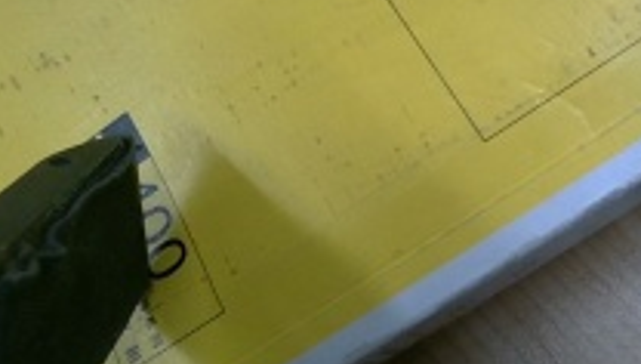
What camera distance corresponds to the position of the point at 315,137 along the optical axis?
0.332 ft

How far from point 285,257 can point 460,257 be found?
0.086 ft

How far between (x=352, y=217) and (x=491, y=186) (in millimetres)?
21

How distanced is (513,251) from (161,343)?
56 mm

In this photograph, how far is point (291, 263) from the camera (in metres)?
0.10

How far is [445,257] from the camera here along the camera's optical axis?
0.09m

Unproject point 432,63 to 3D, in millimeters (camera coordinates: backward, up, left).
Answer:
(-95, 17, -16)

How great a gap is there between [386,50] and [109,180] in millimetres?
43

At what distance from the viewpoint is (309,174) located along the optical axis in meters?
0.10

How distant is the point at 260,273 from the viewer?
10.3cm

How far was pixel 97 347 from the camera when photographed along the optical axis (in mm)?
78

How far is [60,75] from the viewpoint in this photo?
106mm

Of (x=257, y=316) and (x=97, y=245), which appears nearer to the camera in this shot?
(x=97, y=245)

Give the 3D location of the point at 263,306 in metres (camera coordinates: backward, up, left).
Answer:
(-0.103, -0.018, 0.008)

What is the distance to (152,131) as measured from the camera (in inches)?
4.32

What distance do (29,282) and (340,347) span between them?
47mm

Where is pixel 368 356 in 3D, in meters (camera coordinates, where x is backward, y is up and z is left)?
(-0.098, -0.025, -0.007)

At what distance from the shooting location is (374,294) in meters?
0.10

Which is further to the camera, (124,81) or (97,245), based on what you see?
(124,81)

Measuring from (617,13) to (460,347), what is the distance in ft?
0.18

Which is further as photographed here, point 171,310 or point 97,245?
point 171,310
